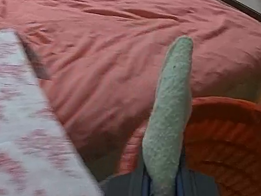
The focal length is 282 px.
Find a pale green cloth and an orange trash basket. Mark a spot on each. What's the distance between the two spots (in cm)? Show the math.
Pale green cloth: at (167, 125), depth ≈ 10.5 cm
Orange trash basket: at (254, 149), depth ≈ 41.1 cm
Gap in the image plane ≈ 16.3 cm
Depth gap = 41.1 - 10.5 = 30.6 cm
Total distance = sqrt(gap in the image plane^2 + depth gap^2) = sqrt(16.3^2 + 30.6^2) = 34.7 cm
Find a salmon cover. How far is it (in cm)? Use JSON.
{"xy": [90, 17], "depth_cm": 106.2}
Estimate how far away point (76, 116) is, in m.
0.66
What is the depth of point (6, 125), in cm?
27.8
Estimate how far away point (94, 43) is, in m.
0.91
